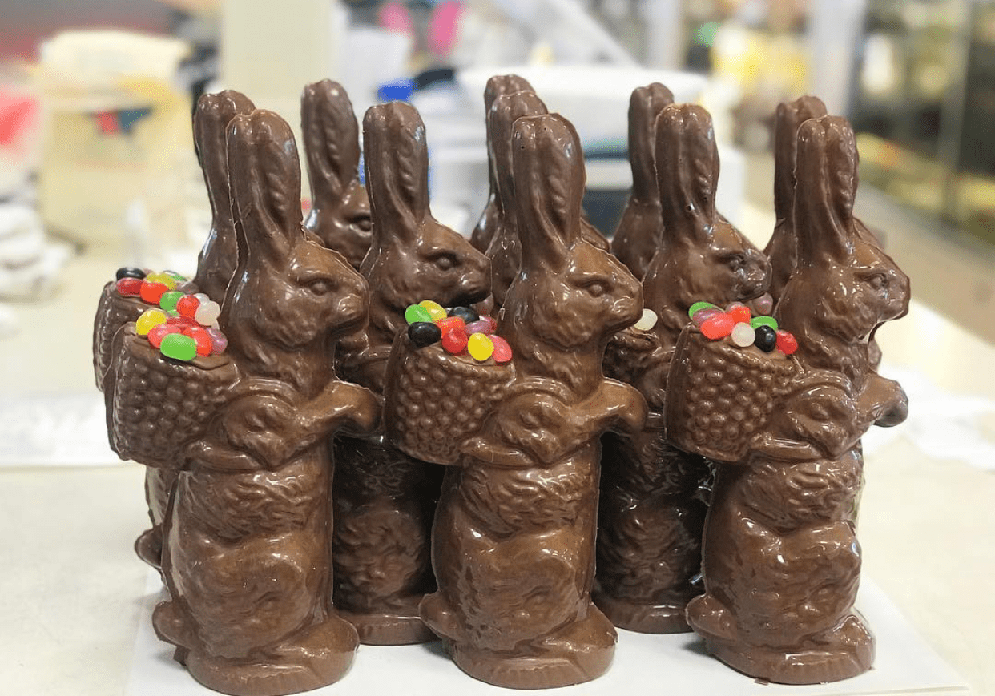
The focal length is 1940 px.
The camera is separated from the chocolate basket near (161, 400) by 85.9 centimetres.
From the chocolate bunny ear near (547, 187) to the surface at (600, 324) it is 6.7 centimetres.
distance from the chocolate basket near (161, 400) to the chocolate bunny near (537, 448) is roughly 17.0 centimetres
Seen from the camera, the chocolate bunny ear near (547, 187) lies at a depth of 86.2 centimetres.
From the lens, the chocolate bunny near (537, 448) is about 87.8 centimetres away.
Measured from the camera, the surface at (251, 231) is 85.8 centimetres away.
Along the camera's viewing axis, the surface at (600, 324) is 87.7 centimetres out.
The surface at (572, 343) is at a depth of 87.8 centimetres.
